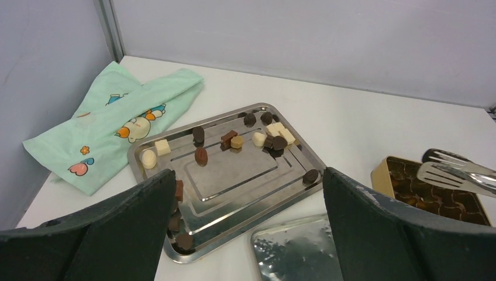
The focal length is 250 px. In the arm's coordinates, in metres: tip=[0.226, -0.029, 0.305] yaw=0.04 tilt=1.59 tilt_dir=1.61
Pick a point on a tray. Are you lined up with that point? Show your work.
Tray: pixel (234, 176)
Going straight down, the gripper lands: below the picture
Offset right in the picture: about 0.012 m
Offset up in the picture: about 0.186 m
Picture right, in the arm's axes = (cos(yaw), sin(yaw)) = (cos(0.04), sin(0.04)) = (0.999, 0.040)
Picture up, in the arm's axes = (-sin(yaw), cos(yaw)) = (-0.040, 0.999)
Move = offset right * picture right + offset up * picture up = 0.012 * (0.999, 0.040) + 0.186 * (-0.040, 0.999) = (0.005, 0.186) m
New position = tip + move = (0.226, -0.029) + (0.005, 0.186) = (0.231, 0.157) m
Length of the move = sqrt(0.005^2 + 0.186^2) = 0.186 m
Lined up (within 0.02 m)? 0.186 >= 0.02, so no
